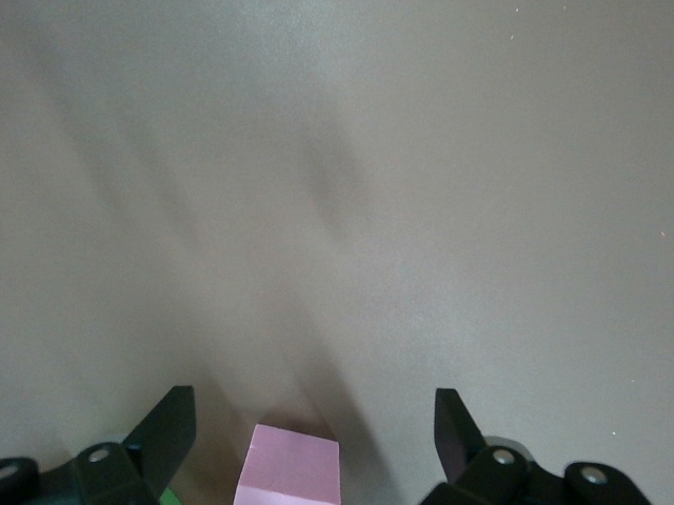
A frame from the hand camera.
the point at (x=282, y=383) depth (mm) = 287
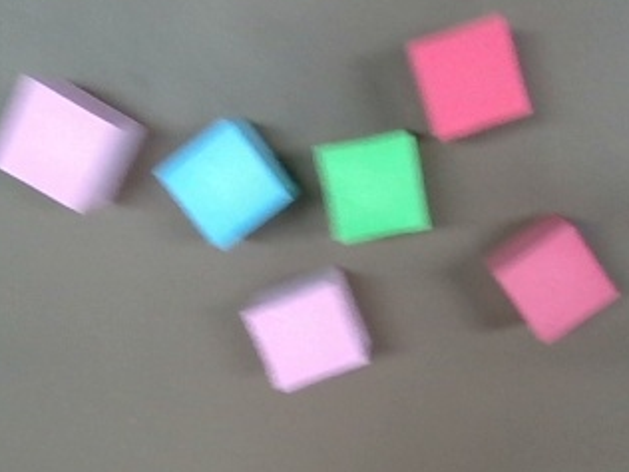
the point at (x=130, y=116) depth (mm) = 573
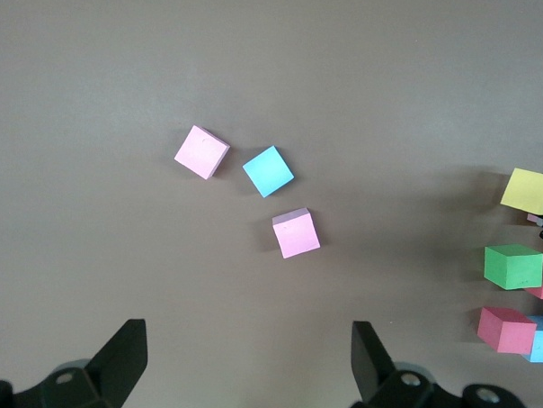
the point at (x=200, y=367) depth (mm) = 670
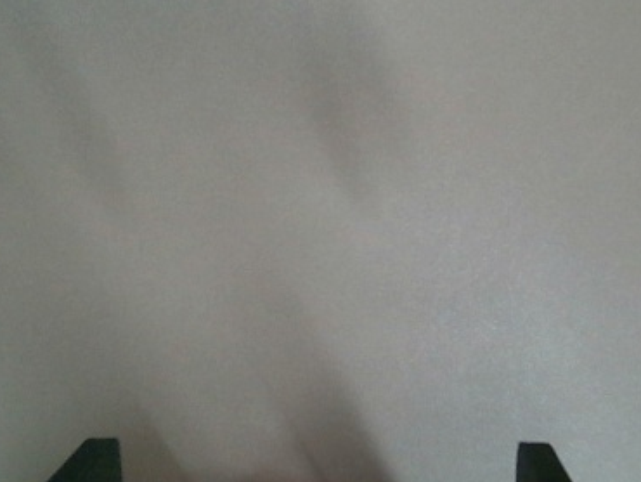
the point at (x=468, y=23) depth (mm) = 249
